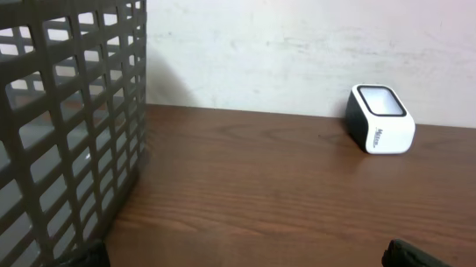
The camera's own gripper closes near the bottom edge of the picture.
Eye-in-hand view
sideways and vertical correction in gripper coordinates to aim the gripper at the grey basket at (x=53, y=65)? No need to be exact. 0.11 m to the left, 0.05 m up
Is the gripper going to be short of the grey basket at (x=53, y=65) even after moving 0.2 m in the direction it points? no
